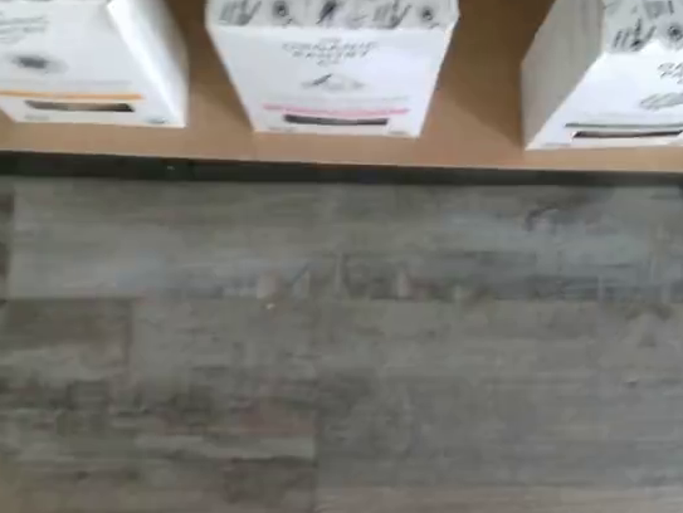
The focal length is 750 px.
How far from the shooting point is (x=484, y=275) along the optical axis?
0.609 meters

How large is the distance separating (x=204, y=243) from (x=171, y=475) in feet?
0.601

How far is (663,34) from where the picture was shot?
0.367m

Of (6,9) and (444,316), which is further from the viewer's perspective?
(444,316)

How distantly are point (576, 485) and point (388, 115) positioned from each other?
0.322m

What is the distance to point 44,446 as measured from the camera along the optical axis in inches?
23.37

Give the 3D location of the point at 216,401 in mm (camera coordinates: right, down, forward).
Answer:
(-98, 114, 596)

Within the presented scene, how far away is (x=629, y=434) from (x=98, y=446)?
0.414 m

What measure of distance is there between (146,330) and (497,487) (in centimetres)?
30.2

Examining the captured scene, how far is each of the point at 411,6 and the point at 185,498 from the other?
1.325ft

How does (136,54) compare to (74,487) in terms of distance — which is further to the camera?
(74,487)

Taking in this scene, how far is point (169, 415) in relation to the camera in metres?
0.595

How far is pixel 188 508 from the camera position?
0.584 metres

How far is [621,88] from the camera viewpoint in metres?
0.418

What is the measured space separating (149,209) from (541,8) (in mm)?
340

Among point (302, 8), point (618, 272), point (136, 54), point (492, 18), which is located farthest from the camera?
point (618, 272)

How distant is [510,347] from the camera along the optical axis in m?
0.599

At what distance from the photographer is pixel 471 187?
61.9 centimetres

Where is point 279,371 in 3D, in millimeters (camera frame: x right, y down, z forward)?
(-49, 91, 598)

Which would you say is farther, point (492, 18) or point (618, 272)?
point (618, 272)

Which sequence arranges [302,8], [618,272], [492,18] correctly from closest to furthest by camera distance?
[302,8], [492,18], [618,272]

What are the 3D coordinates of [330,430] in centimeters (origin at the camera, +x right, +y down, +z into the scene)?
(-0.9, 13.6, 59.0)

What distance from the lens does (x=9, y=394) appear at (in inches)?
23.62
